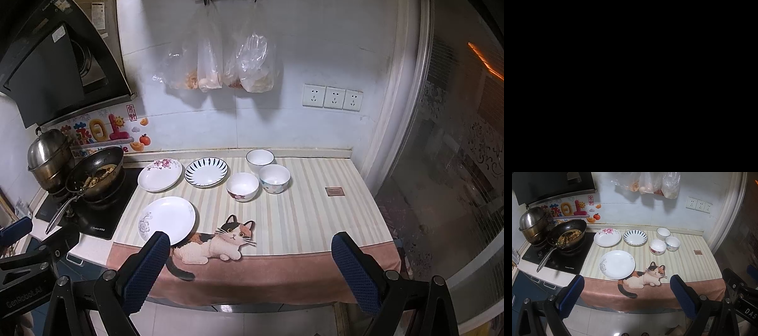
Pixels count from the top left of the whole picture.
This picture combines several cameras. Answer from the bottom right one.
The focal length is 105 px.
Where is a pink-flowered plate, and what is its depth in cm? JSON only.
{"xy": [607, 237], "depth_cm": 84.5}
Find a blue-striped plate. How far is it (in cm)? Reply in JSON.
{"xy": [635, 237], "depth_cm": 84.2}
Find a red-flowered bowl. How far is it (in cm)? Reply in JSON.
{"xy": [657, 247], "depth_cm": 71.7}
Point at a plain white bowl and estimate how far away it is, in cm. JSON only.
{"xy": [663, 233], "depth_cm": 82.0}
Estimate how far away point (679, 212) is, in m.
0.76
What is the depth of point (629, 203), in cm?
75.7
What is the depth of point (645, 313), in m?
1.02
